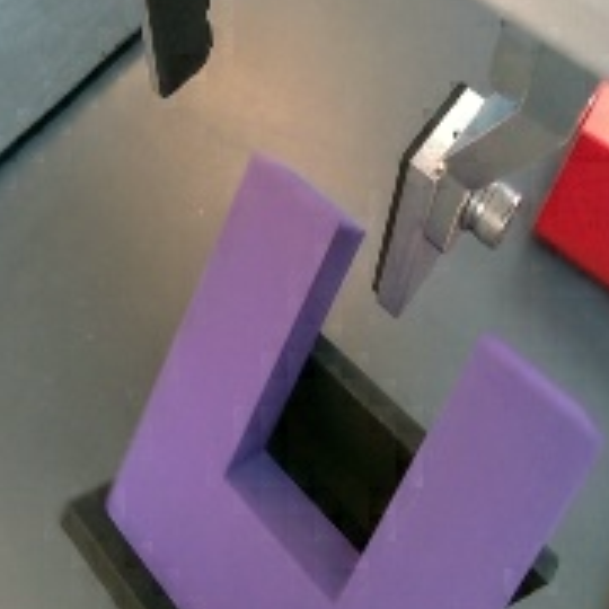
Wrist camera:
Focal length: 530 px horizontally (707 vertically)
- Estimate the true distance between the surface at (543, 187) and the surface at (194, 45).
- 0.194 m.
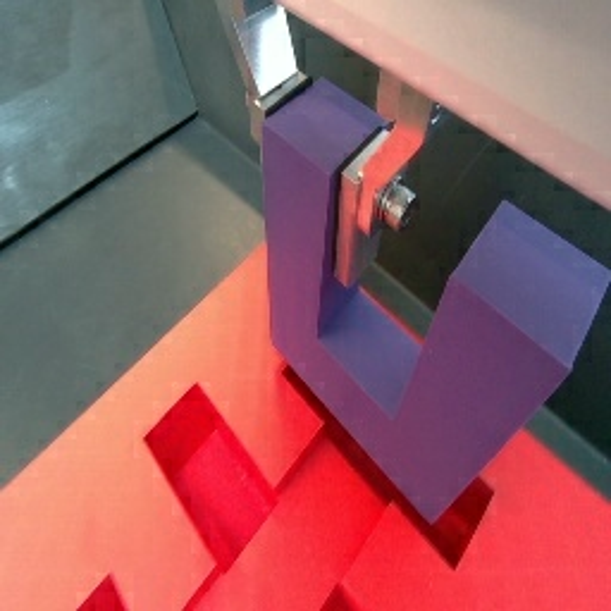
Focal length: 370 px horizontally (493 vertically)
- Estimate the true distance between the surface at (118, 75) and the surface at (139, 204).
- 0.115 m.
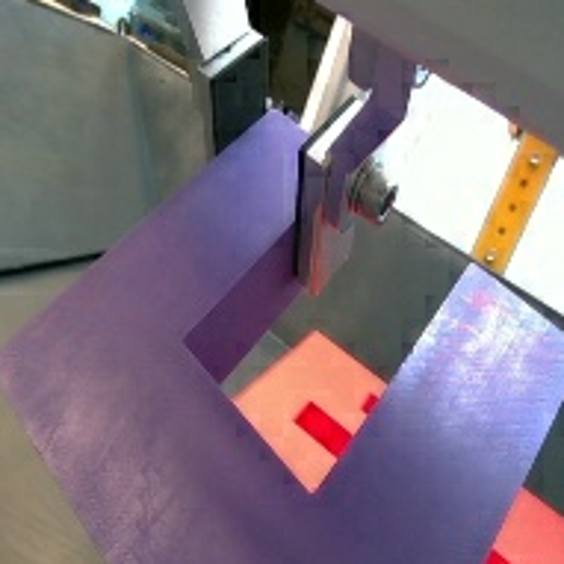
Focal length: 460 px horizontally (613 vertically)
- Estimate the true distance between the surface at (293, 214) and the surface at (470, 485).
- 0.090 m.
